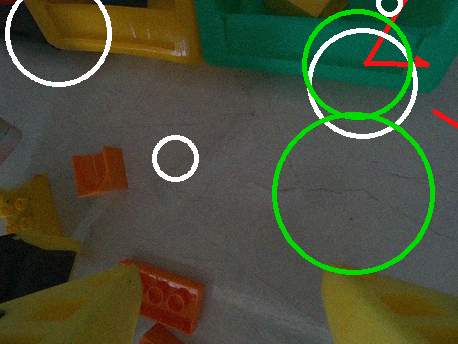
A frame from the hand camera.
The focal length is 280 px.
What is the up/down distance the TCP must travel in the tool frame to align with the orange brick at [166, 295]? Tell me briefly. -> 3.4 inches down.
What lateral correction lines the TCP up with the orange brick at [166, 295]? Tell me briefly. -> 1.7 inches left.
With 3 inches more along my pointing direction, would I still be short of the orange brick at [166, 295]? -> No
